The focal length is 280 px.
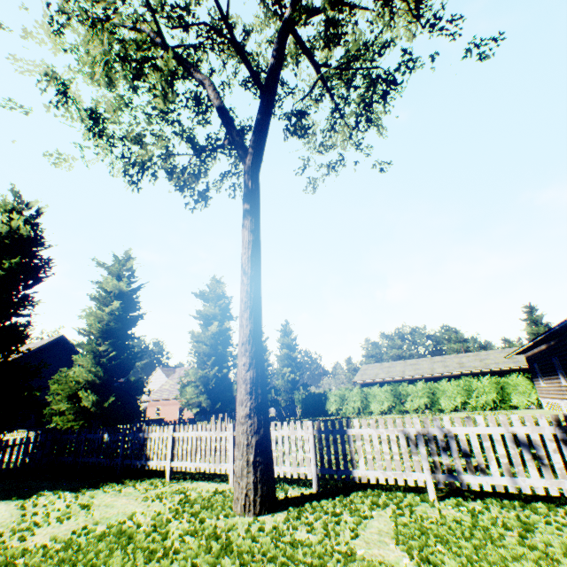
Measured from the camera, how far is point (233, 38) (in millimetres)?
7895

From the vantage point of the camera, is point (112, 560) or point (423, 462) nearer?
point (112, 560)

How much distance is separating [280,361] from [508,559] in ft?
117

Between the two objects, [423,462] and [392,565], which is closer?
[392,565]

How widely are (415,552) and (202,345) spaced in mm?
23836

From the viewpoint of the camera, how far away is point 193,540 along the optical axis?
4211mm

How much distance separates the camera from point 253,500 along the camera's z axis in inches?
209

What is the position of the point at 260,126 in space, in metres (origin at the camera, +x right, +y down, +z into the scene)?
(-0.70, -4.69, 8.45)

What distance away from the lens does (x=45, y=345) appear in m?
33.6

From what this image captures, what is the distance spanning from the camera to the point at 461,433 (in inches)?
221

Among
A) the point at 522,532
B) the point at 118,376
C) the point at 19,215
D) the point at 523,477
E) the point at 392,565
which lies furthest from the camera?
the point at 118,376

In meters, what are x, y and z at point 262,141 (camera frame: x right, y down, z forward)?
(-0.62, -4.23, 8.43)

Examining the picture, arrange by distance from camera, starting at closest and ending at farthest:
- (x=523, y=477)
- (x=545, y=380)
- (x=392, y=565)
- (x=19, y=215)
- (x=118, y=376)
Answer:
(x=392, y=565) → (x=523, y=477) → (x=19, y=215) → (x=118, y=376) → (x=545, y=380)

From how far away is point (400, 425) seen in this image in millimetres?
6148

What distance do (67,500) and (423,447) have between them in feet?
28.5

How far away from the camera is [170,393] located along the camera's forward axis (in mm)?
44562

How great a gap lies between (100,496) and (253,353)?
5.81 m

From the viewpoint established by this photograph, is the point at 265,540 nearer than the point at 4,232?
Yes

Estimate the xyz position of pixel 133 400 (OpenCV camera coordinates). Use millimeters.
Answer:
(-9493, 7421, 17922)

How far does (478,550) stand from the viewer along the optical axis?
359 centimetres

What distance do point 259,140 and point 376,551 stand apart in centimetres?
928

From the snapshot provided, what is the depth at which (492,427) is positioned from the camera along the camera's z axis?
537 cm

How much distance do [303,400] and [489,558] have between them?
31.9 meters
